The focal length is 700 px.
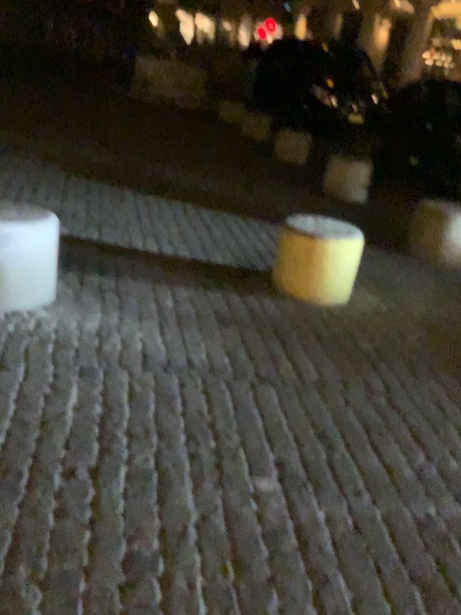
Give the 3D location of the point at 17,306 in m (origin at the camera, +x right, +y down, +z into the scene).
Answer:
(-1.04, 0.00, 3.38)

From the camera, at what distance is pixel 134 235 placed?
16.0 ft

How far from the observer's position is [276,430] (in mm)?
2729

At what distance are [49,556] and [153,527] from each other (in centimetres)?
32

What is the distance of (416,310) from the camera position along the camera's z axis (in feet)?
14.8

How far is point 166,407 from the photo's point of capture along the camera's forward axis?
2767mm

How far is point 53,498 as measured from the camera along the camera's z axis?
6.86 ft

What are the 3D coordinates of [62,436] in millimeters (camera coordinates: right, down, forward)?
(-588, 453, 2425)

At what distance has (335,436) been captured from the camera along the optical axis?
275 centimetres

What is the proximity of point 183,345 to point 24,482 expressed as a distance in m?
1.36

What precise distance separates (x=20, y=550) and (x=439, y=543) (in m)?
1.27

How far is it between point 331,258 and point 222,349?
3.48 feet

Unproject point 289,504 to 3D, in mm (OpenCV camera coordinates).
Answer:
(194, 643, 2260)

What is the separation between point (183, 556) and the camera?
6.34 feet

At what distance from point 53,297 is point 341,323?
1.63 m

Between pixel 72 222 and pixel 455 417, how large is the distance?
9.73 feet

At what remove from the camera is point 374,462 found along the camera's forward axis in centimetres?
260

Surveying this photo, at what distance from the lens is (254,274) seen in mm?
4586
